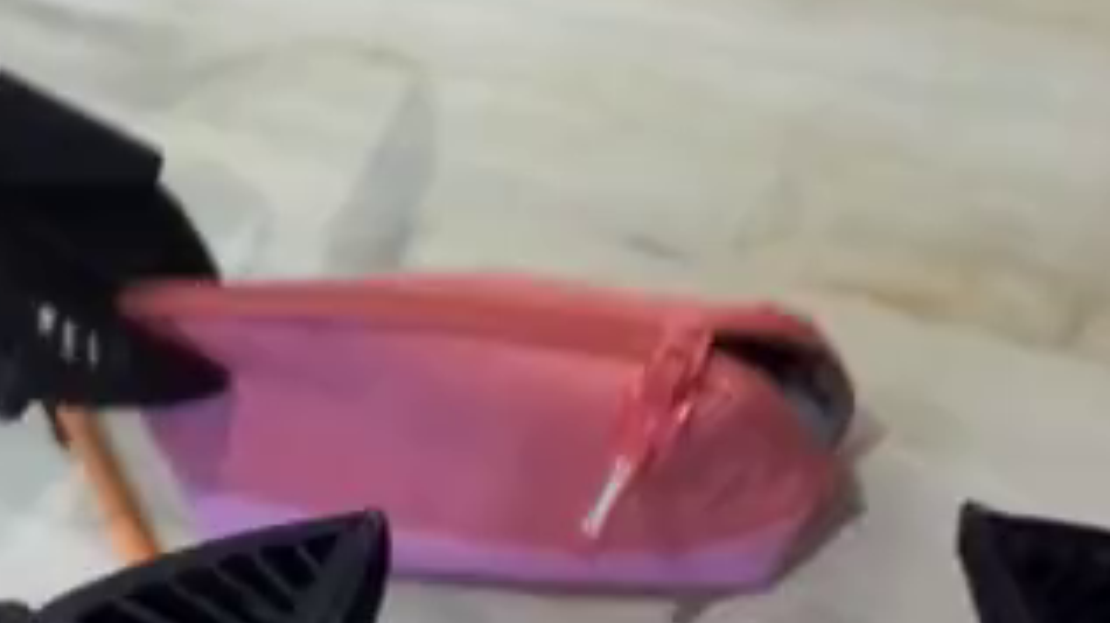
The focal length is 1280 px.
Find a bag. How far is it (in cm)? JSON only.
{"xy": [586, 435], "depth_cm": 34.9}
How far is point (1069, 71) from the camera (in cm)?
45.7
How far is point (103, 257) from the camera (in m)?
0.388
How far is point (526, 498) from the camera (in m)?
0.366
